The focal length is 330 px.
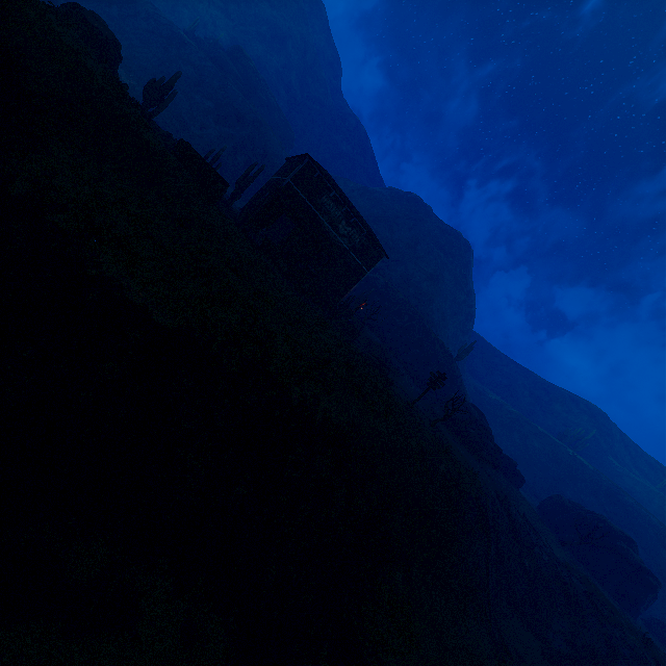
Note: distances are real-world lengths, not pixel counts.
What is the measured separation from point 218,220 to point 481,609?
2472cm

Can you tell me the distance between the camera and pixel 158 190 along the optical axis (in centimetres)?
1566

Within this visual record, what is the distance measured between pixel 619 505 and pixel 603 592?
32287 mm

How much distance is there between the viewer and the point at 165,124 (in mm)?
41875

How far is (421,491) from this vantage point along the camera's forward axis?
16656 millimetres

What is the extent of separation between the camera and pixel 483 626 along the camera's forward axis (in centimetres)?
1666

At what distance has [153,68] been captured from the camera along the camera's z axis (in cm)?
4412

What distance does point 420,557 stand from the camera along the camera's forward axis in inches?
599

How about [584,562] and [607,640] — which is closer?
[607,640]

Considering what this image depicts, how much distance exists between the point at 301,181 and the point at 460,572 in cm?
2582

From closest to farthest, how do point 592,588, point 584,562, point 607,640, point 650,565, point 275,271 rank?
point 275,271 → point 607,640 → point 592,588 → point 584,562 → point 650,565

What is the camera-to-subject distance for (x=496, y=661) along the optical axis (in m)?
16.0

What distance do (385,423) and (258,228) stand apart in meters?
15.9

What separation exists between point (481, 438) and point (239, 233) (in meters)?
29.4

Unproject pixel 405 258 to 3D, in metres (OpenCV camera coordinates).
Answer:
(12.76, -13.13, 58.75)

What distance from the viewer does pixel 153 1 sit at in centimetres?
6278

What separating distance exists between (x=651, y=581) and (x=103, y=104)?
52.8 metres

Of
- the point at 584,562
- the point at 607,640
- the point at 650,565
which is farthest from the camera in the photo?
the point at 650,565

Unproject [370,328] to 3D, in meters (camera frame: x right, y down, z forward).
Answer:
(4.93, -0.61, 43.19)

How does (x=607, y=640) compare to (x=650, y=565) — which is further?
(x=650, y=565)

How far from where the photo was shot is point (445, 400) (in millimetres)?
36781

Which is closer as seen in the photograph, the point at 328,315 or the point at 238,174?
the point at 328,315

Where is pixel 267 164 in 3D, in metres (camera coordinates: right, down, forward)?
(-9.86, -25.49, 50.50)
